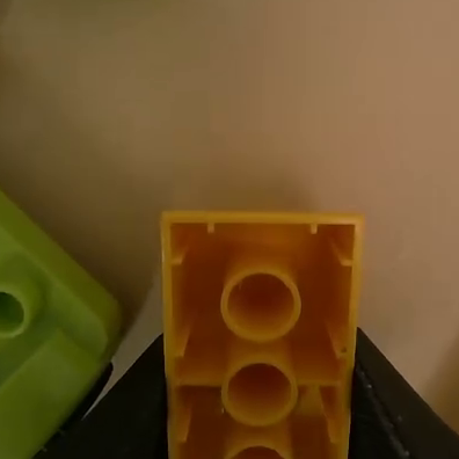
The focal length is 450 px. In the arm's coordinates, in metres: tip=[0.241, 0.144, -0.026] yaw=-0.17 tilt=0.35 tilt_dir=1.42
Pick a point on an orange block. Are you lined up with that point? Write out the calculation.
Orange block: at (263, 285)
Where the gripper would land: (259, 356)
Error right in the picture ≈ 0.001 m
Error up in the picture ≈ 0.018 m
Picture right, in the arm's axes = (cos(yaw), sin(yaw)) = (cos(-0.17), sin(-0.17)) = (0.986, -0.169)
Picture up, in the arm's axes = (-sin(yaw), cos(yaw)) = (0.169, 0.986)
Move = error right × picture right + error up × picture up = 0.001 × (0.986, -0.169) + 0.018 × (0.169, 0.986) = (0.004, 0.018) m
New position = tip + move = (0.241, 0.144) + (0.004, 0.018) = (0.245, 0.162) m
Length of the move = √(0.004² + 0.018²) = 0.018 m
Lined up (within 0.02 m)? 0.018 < 0.02, so yes
